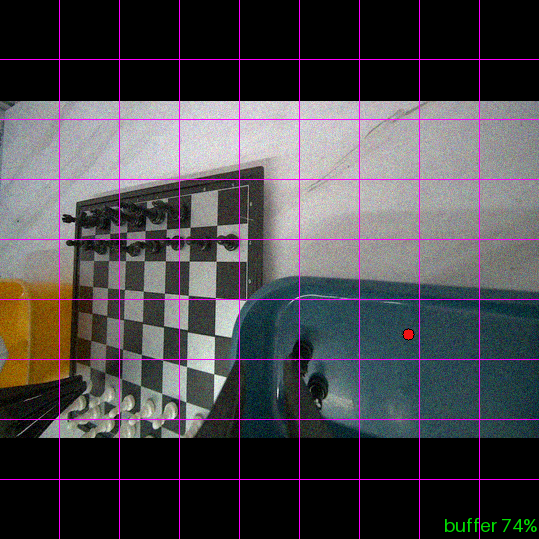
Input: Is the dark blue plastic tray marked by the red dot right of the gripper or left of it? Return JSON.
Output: {"value": "right"}
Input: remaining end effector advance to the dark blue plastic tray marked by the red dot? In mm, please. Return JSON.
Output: {"value_mm": 46}
